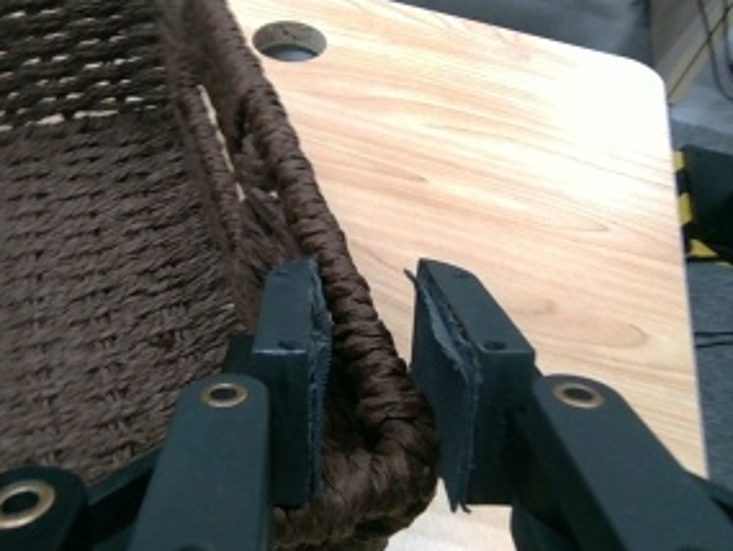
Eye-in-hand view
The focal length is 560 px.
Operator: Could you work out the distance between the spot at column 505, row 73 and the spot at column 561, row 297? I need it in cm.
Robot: Straight line: 18 cm.
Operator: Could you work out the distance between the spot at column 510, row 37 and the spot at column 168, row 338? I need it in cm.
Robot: Straight line: 33 cm.
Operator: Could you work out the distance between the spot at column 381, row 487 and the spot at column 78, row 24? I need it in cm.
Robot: Straight line: 26 cm.
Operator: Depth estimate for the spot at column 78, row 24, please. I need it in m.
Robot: It's about 0.25 m away.
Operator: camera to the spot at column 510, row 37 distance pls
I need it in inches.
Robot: Roughly 16 in.
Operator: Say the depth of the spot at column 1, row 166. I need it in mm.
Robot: Around 242 mm.
